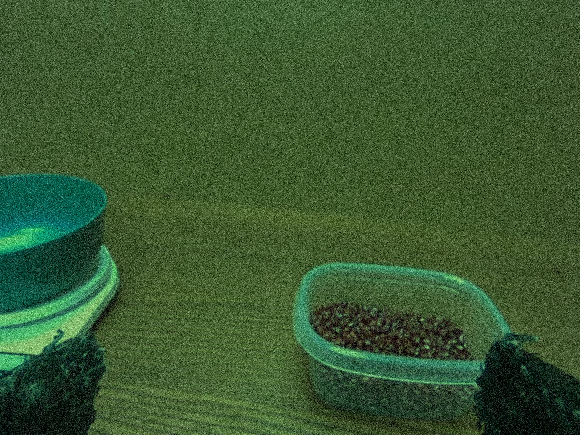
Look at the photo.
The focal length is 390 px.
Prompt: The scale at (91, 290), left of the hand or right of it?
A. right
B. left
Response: B.

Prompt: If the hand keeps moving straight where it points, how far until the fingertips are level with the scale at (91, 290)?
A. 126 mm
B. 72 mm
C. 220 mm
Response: C.

